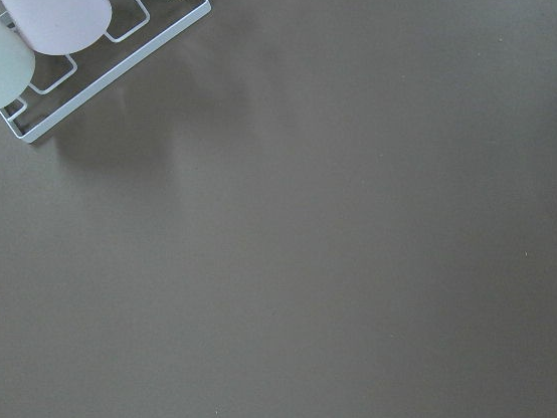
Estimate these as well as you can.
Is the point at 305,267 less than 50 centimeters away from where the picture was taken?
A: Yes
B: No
A
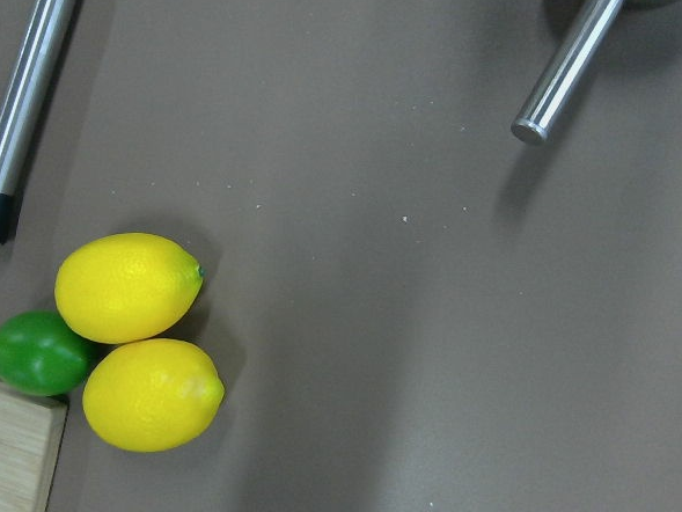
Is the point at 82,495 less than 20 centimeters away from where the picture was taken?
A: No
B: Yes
A
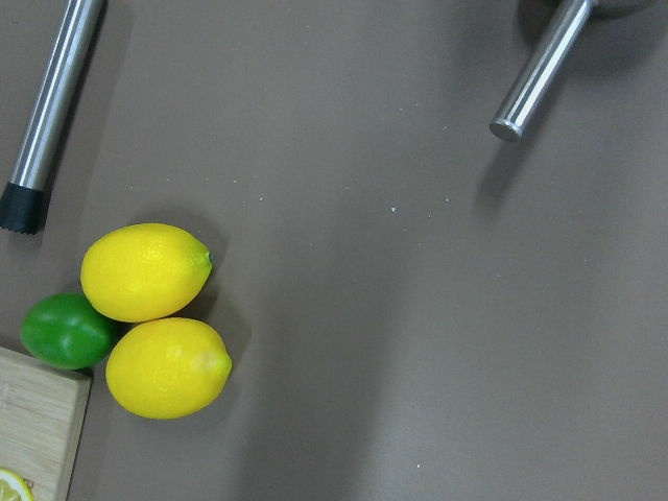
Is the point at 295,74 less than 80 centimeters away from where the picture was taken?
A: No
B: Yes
B
